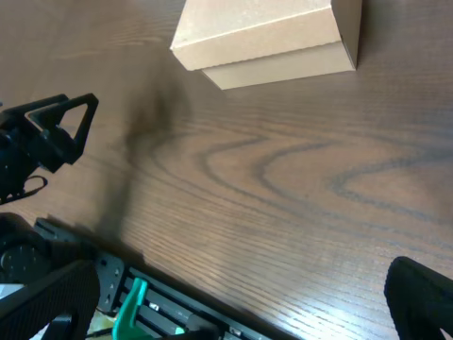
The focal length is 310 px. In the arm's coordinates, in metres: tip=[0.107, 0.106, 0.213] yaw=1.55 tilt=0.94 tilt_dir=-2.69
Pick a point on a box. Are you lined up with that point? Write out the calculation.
Box: at (267, 41)
Where the gripper would land if it went straight down: (373, 287)
Error right in the image ≈ -0.055 m
Error up in the image ≈ 0.238 m
Image right, in the arm's axes = (cos(yaw), sin(yaw)) = (cos(1.55), sin(1.55)) = (0.021, 1.000)
Image up, in the arm's axes = (-sin(yaw), cos(yaw)) = (-1.000, 0.021)
Move = error right × image right + error up × image up = -0.055 × (0.021, 1.000) + 0.238 × (-1.000, 0.021) = (-0.239, -0.050) m
Target = tip + move = (0.107, 0.106) + (-0.239, -0.050) = (-0.132, 0.056) m
Length of the move = √((-0.239)² + (-0.050)²) = 0.244 m
Lined up (within 0.02 m)? 0.244 ≥ 0.02, so no
